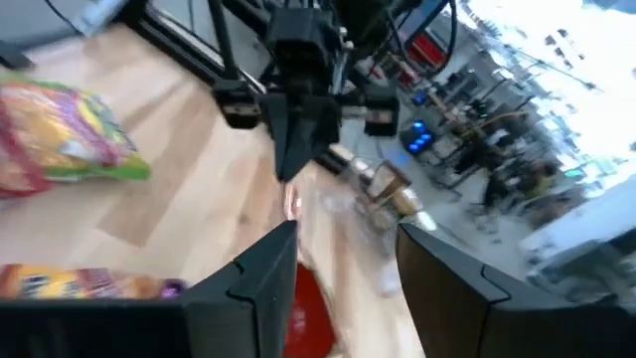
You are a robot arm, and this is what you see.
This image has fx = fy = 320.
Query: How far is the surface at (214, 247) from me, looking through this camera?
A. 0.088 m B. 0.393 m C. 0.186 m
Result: B
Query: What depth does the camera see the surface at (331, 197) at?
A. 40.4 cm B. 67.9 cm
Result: B
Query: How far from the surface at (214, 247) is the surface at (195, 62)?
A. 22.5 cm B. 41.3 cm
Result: B
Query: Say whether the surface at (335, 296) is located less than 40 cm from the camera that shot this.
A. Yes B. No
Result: B
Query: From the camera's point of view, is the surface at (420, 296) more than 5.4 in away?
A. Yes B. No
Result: B
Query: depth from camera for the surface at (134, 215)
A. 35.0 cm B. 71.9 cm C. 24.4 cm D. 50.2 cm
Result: A
